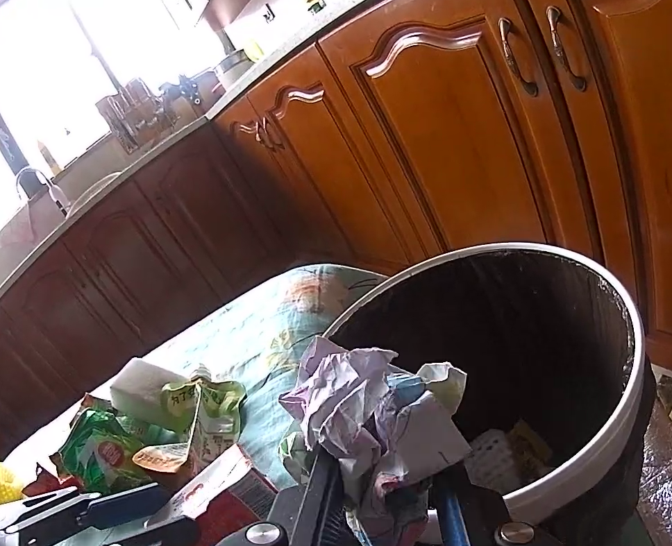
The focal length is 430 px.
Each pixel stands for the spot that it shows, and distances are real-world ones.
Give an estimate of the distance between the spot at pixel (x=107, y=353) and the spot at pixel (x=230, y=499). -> Approx. 1.47 m.
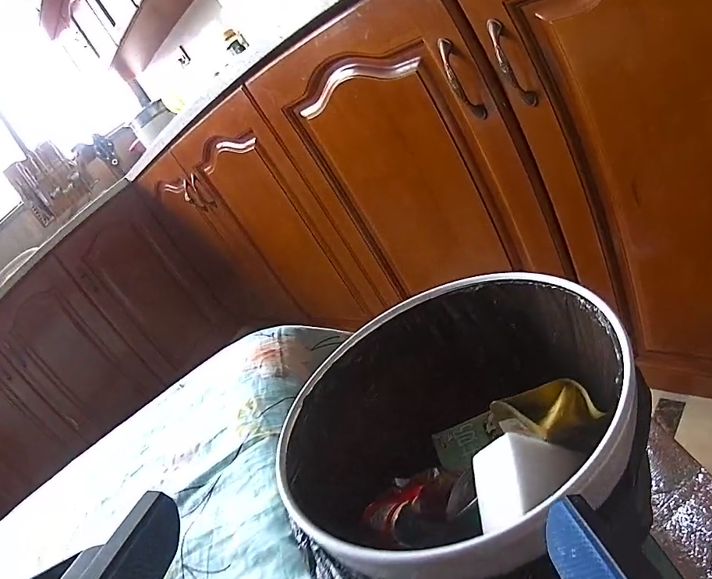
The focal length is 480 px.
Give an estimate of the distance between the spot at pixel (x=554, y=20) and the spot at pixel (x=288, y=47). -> Approx. 0.39 m.
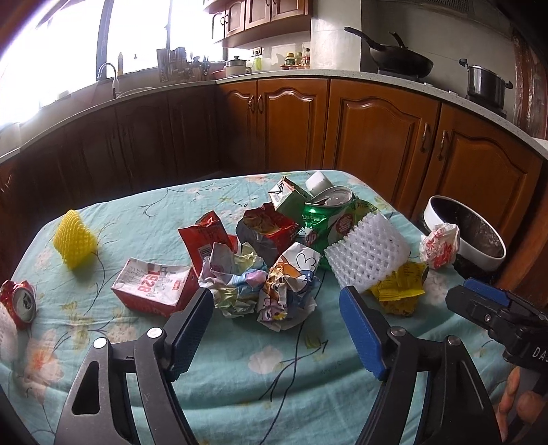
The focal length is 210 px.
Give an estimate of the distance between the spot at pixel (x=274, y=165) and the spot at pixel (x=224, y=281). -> Approx. 1.11 m.
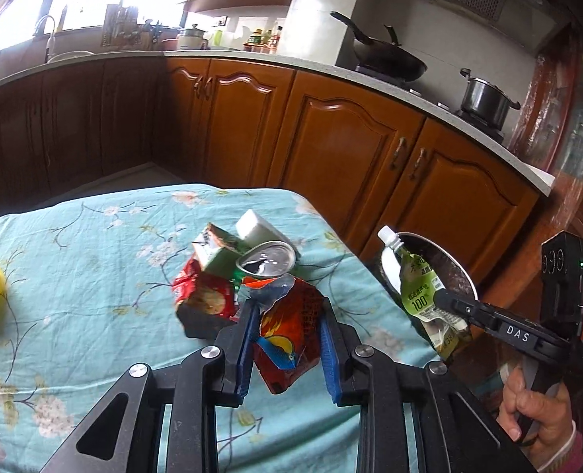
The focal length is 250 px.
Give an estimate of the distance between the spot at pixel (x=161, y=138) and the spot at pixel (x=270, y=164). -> Approx. 0.84 m.
